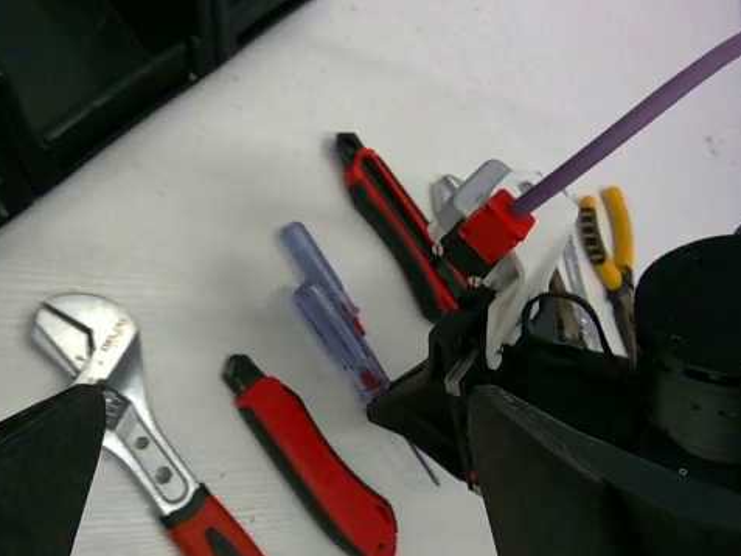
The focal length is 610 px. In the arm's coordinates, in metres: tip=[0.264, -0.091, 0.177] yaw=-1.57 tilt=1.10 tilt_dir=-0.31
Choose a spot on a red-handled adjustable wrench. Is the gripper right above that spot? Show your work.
Red-handled adjustable wrench: at (81, 330)
Spot straight below the gripper: (107, 403)
Offset right in the image ≈ -0.016 m
Offset up in the image ≈ 0.035 m
Image right, in the arm's axes = (cos(yaw), sin(yaw)) = (cos(-1.57), sin(-1.57)) = (0.001, -1.000)
Image up, in the arm's axes = (-sin(yaw), cos(yaw)) = (1.000, 0.001)
Move = offset right × image right + offset up × image up = -0.016 × (0.001, -1.000) + 0.035 × (1.000, 0.001) = (0.035, 0.016) m
New position = tip + move = (0.264, -0.091) + (0.035, 0.016) = (0.299, -0.075) m
Distance to move = √(0.035² + 0.016²) = 0.038 m
Lined up (within 0.02 m)? 0.038 ≥ 0.02, so no
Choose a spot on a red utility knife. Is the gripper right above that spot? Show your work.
Red utility knife: at (354, 516)
Spot straight below the gripper: (107, 403)
Offset right in the image ≈ 0.140 m
Offset up in the image ≈ -0.066 m
Image right, in the arm's axes = (cos(yaw), sin(yaw)) = (cos(-1.57), sin(-1.57)) = (0.001, -1.000)
Image up, in the arm's axes = (-sin(yaw), cos(yaw)) = (1.000, 0.001)
Move = offset right × image right + offset up × image up = 0.140 × (0.001, -1.000) + (-0.066) × (1.000, 0.001) = (-0.066, -0.140) m
New position = tip + move = (0.264, -0.091) + (-0.066, -0.140) = (0.198, -0.231) m
Distance to move = √((-0.066)² + (-0.140)²) = 0.155 m
Lined up (within 0.02 m)? 0.155 ≥ 0.02, so no
